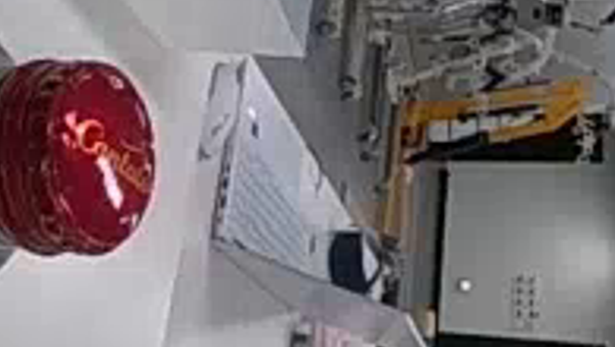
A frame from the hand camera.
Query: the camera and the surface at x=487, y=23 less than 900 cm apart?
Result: Yes.
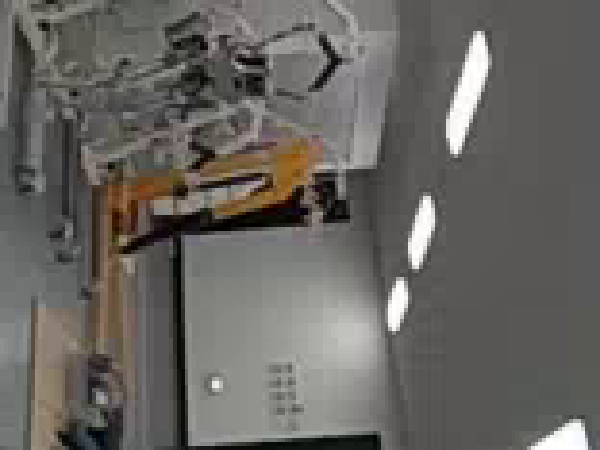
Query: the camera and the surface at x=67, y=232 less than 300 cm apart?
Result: No.
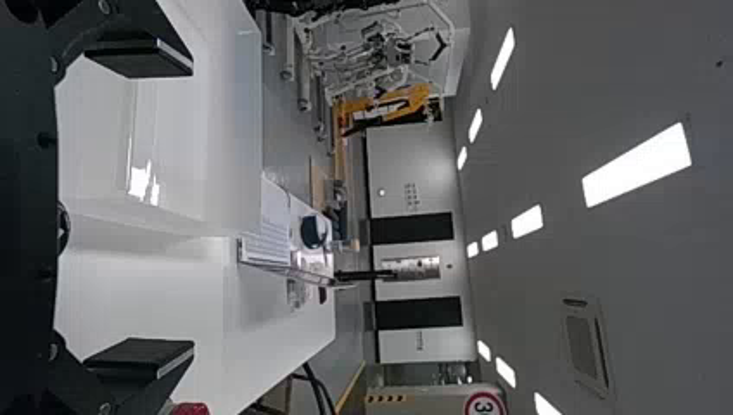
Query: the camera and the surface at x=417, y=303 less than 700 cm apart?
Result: No.
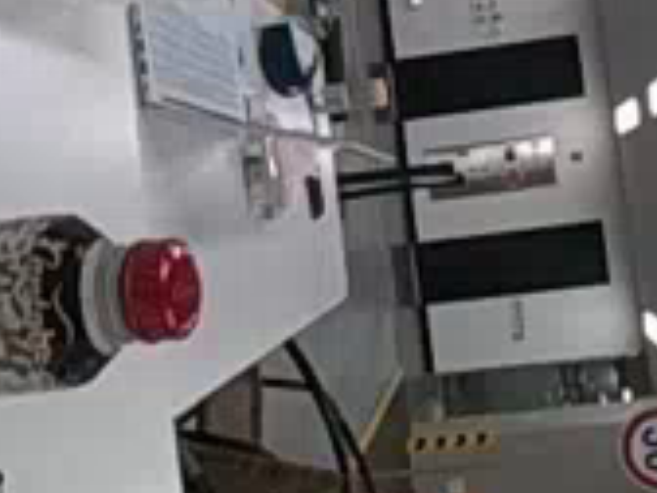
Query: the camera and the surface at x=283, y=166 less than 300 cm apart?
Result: Yes.
